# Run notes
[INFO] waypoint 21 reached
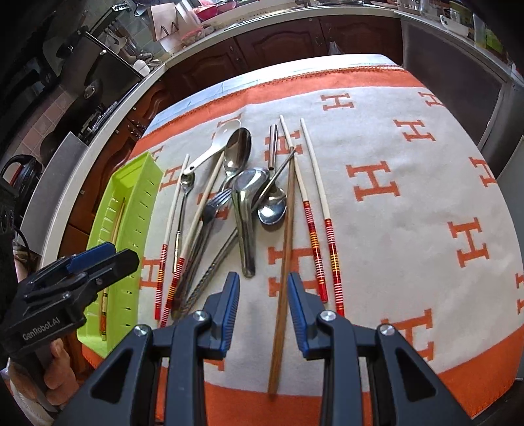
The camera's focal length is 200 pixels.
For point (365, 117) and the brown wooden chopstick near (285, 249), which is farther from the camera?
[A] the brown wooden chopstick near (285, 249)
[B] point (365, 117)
B
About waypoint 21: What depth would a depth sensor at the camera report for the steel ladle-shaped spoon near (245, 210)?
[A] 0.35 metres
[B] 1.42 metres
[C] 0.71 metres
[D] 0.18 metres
D
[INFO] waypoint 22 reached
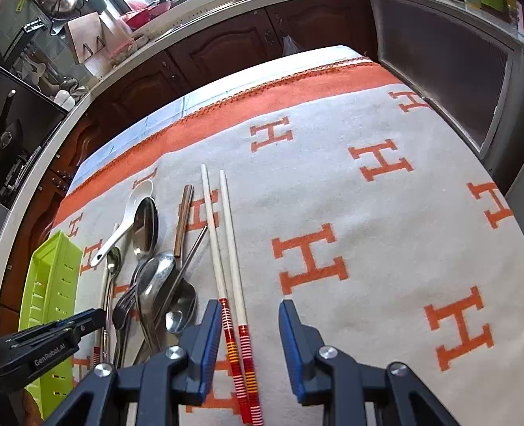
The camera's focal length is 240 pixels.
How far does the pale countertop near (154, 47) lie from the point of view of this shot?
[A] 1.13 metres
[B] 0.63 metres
B
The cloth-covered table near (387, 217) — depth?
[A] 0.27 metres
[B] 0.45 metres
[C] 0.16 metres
C
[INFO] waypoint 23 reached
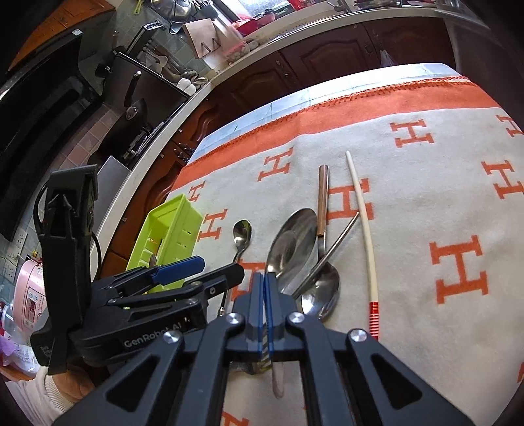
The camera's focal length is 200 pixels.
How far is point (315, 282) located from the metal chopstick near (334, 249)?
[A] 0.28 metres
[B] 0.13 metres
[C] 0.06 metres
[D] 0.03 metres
D
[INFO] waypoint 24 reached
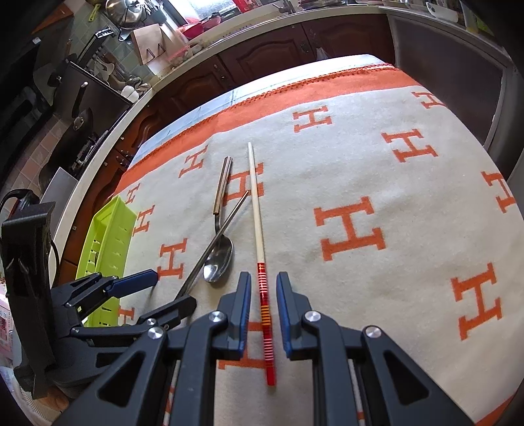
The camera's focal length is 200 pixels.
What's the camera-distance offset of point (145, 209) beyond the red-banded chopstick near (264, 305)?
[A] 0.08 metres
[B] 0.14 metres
B
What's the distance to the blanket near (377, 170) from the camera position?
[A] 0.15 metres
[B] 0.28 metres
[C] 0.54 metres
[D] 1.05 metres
A
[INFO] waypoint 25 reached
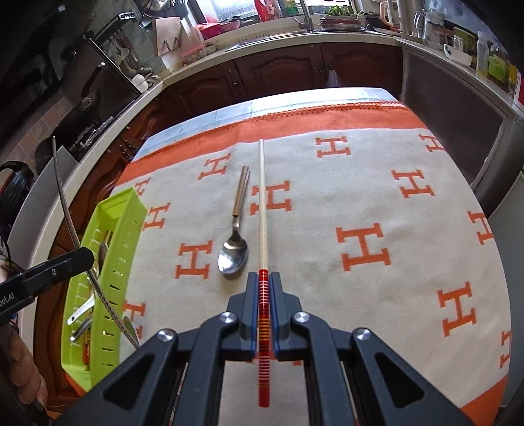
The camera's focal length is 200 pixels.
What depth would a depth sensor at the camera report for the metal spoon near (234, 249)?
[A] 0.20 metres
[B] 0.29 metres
A
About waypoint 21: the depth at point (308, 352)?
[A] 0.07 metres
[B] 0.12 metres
A
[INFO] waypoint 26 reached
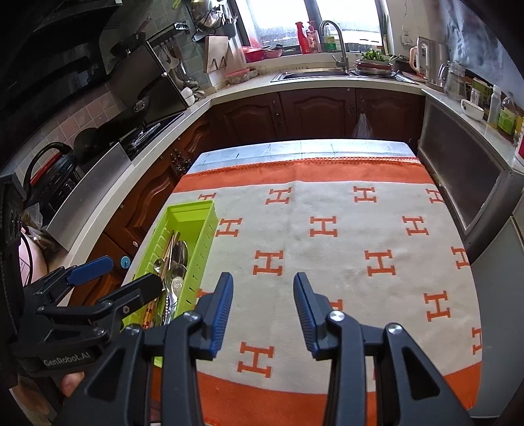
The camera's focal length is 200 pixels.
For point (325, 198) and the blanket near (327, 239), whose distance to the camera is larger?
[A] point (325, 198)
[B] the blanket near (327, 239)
A
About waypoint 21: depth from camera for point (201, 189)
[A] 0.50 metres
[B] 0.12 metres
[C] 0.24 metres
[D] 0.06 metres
C
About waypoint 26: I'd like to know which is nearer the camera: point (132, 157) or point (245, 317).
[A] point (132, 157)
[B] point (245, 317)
B
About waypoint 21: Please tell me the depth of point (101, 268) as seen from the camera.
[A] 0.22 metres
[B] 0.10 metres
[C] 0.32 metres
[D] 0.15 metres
B
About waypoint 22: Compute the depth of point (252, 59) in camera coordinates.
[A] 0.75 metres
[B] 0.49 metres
A
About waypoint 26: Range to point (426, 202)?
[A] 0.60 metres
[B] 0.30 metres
B
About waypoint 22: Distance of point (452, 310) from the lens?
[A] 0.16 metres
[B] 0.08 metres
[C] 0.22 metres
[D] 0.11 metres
D
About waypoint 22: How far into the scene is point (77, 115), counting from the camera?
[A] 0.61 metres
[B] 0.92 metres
A
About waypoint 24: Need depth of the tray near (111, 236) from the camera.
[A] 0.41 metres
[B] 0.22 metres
B
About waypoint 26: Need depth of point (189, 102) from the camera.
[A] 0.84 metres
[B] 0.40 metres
A
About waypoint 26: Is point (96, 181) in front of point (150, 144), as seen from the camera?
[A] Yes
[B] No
A
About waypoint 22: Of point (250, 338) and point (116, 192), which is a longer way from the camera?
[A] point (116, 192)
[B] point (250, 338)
A
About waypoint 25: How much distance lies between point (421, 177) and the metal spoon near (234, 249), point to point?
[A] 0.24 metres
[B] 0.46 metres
A
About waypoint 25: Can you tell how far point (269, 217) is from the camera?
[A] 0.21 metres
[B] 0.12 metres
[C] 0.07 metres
A
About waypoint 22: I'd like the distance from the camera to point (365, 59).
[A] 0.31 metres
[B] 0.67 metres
A
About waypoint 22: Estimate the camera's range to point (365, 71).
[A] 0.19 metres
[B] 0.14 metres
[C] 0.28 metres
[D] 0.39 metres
C
